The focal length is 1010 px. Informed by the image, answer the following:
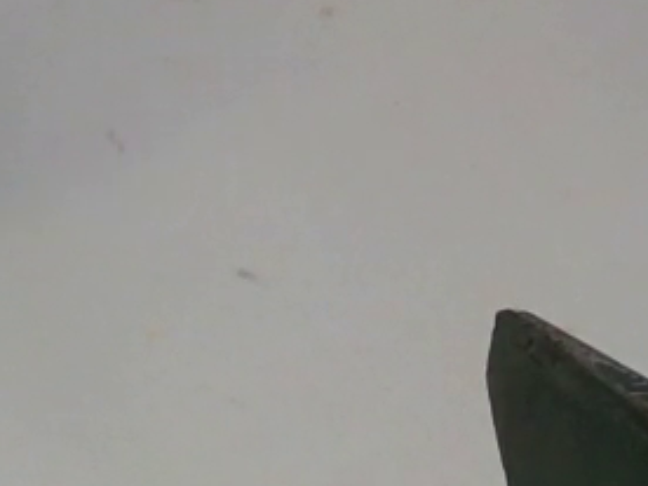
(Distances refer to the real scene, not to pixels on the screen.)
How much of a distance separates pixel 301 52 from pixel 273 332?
11.4 cm

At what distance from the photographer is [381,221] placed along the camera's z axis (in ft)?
1.326

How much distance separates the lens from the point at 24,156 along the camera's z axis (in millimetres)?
365

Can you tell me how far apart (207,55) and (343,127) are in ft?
0.202

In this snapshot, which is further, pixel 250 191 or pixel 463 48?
pixel 463 48

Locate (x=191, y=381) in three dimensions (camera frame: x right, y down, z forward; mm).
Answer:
(-50, 51, 369)

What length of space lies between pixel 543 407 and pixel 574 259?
0.308 m

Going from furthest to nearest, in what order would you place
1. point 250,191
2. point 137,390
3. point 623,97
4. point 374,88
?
point 623,97, point 374,88, point 250,191, point 137,390

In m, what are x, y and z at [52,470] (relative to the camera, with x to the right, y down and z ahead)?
(-0.096, 0.080, 0.348)

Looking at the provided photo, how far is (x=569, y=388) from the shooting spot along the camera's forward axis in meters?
0.121

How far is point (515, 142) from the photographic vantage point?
431mm

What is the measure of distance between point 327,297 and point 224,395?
2.18 inches

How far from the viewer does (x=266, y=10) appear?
40.7 cm

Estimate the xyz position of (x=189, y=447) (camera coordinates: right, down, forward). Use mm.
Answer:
(-50, 74, 364)

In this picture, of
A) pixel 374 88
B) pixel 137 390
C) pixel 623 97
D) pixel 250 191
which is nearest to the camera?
pixel 137 390

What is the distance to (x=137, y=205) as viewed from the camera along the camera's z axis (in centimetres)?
37.5

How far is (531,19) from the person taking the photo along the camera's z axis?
44.5cm

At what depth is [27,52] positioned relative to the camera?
37.3 cm

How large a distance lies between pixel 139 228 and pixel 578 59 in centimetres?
20.6

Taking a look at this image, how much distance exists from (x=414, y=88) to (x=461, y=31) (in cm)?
3.5

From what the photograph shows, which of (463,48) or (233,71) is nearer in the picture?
(233,71)

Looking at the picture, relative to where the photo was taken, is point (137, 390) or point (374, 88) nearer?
point (137, 390)

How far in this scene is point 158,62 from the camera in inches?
15.29
